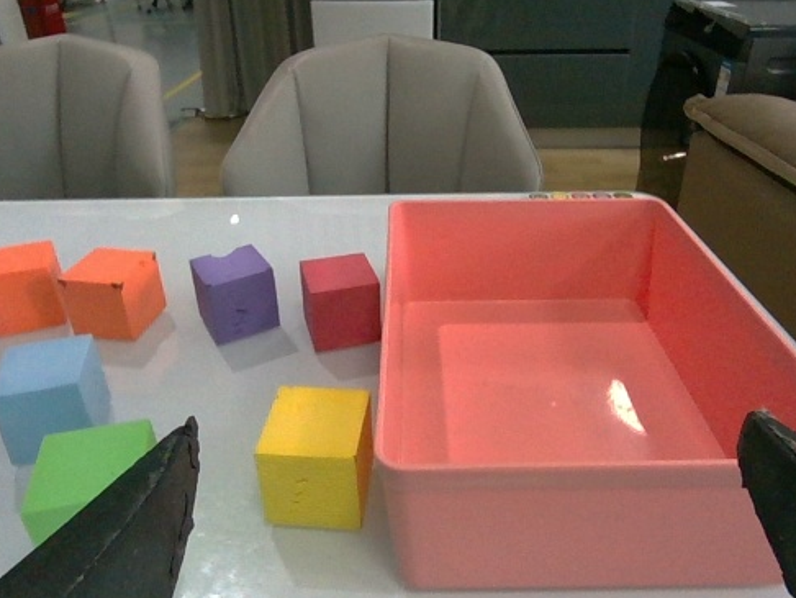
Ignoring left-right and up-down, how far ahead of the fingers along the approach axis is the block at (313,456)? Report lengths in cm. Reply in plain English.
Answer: Looks like 20.0 centimetres.
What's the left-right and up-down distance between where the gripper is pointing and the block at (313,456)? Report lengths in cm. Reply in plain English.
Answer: 5.2 centimetres to the left and 20.2 centimetres down to line up with the block at (313,456).
